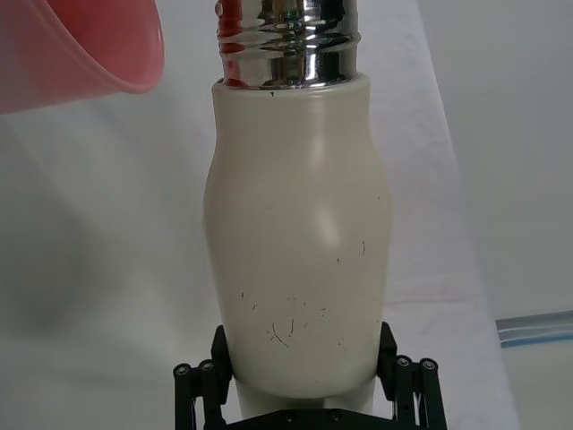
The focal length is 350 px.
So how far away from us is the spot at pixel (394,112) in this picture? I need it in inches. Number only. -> 21
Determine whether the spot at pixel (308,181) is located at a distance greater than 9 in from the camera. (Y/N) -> N
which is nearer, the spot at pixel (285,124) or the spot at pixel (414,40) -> spot at pixel (285,124)
